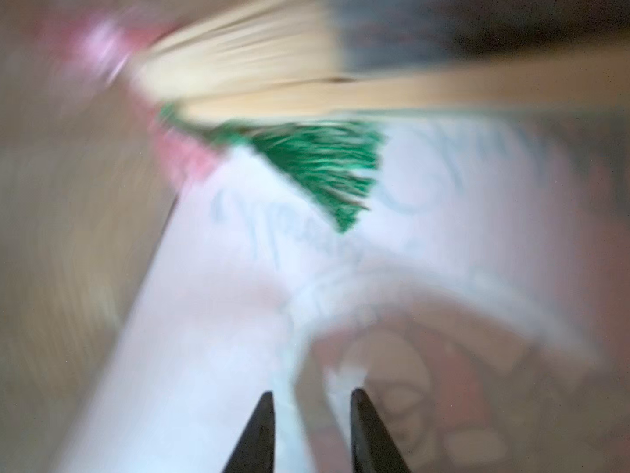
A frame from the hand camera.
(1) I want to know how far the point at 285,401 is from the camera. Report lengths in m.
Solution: 0.109 metres.
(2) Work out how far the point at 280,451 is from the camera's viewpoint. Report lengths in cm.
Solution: 10.6 centimetres.
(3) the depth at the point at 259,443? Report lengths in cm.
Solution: 7.1 centimetres.
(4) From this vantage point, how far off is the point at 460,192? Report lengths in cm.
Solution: 9.8 centimetres.
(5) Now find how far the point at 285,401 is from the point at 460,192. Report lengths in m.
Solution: 0.092 metres.
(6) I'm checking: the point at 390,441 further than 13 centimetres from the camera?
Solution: No.
